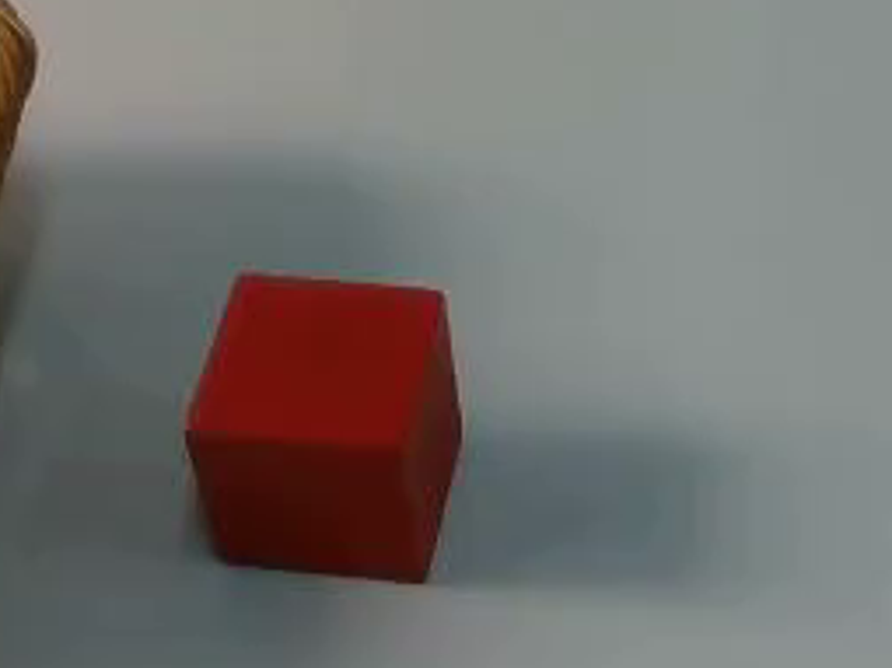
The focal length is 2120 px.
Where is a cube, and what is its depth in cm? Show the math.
Position in the image: (323, 428)
Opposite edges: (312, 572), (335, 282)
Apparent size = √((335 − 312)² + (572 − 282)²) = 291 px
Real size ≈ 6.6 cm
Depth = focal length × real size ÷ apparent size = 2120 × 6.6 ÷ 291 = 48.1 cm
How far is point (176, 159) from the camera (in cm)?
58.8
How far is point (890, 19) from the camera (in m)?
0.61
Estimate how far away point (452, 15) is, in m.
0.62
